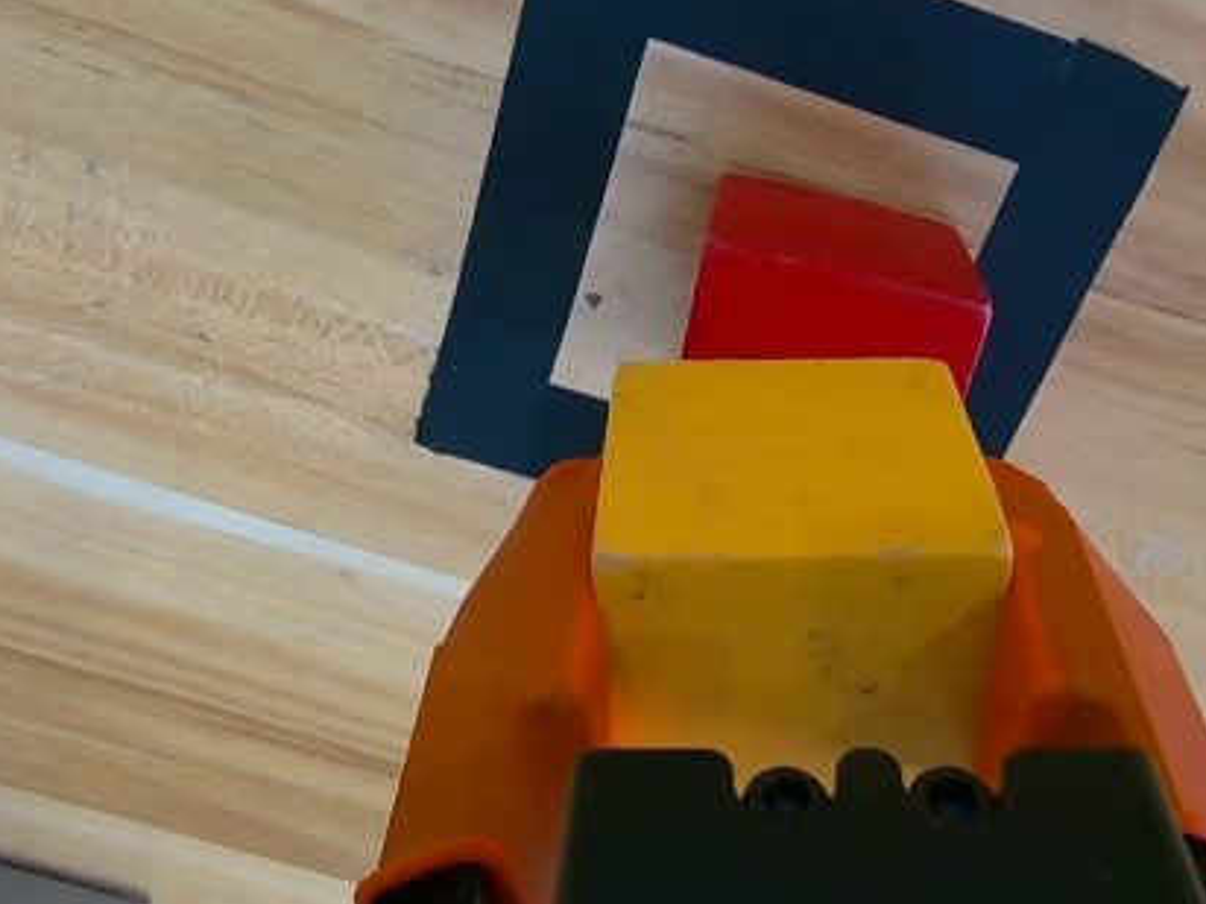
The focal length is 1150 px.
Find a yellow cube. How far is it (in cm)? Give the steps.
Location: (797, 533)
Edge pixels: (592, 574), (1014, 566)
Size in pixels = √((1014 - 592)² + (574 - 566)²) = 422 px
Real size ≈ 4.2 cm
Distance = focal length × real size / size in pixels = 1150 × 4.2 / 422 = 11.4 cm
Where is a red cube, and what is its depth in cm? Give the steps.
Location: (832, 282)
Edge pixels: (701, 264), (991, 306)
Size in pixels = √((991 - 701)² + (306 - 264)²) = 293 px
Real size ≈ 3.9 cm
Distance = focal length × real size / size in pixels = 1150 × 3.9 / 293 = 15.3 cm
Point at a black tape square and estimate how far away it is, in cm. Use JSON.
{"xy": [832, 4], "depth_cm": 17.5}
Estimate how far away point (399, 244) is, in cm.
19.5
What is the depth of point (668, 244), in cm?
19.3
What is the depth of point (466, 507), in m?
0.218
